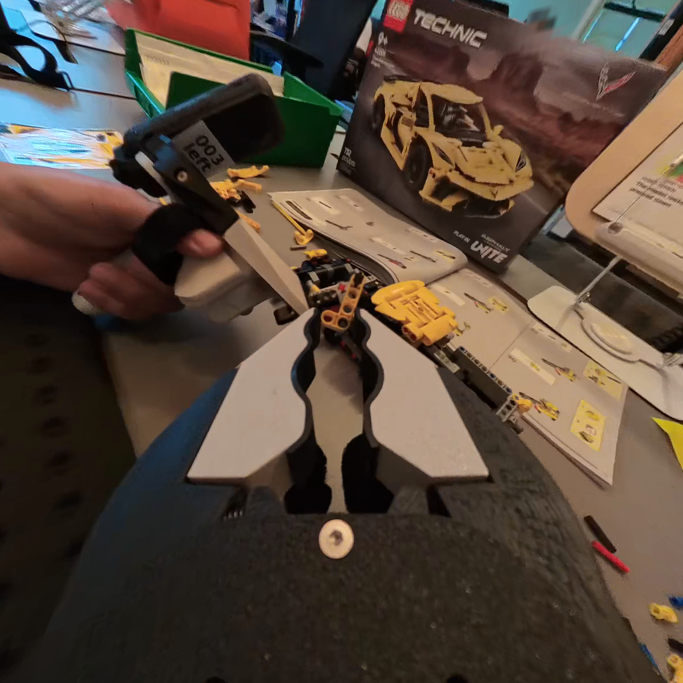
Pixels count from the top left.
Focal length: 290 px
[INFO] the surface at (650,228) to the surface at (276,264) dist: 41.1 cm
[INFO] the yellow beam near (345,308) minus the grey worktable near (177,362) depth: -6.4 cm
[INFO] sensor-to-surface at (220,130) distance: 20.6 cm
